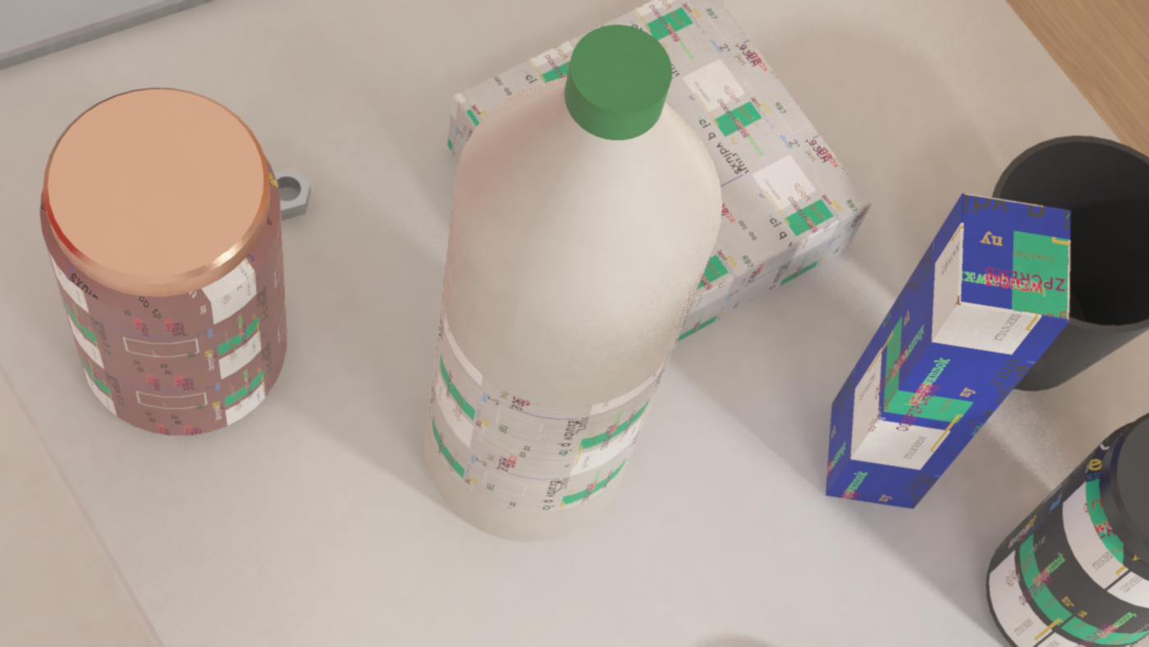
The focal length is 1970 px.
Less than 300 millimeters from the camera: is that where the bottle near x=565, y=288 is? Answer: no
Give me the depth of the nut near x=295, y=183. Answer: approximately 887 millimeters
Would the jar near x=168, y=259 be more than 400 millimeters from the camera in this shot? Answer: yes
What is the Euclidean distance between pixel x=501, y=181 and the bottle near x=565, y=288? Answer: approximately 39 millimeters
